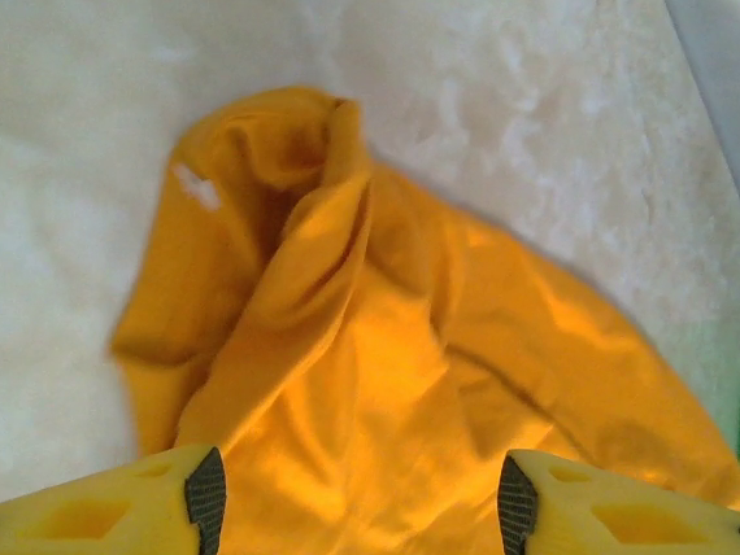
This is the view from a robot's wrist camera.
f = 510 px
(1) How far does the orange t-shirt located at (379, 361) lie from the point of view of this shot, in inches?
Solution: roughly 8.8 in
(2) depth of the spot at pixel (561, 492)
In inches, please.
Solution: roughly 2.9 in
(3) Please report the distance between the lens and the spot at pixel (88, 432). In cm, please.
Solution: roughly 17.7 cm
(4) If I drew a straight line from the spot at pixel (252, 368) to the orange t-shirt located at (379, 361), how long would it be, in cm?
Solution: roughly 6.7 cm
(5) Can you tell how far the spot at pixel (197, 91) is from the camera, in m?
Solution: roughly 0.192 m
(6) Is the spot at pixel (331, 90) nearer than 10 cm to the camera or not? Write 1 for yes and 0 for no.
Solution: 0
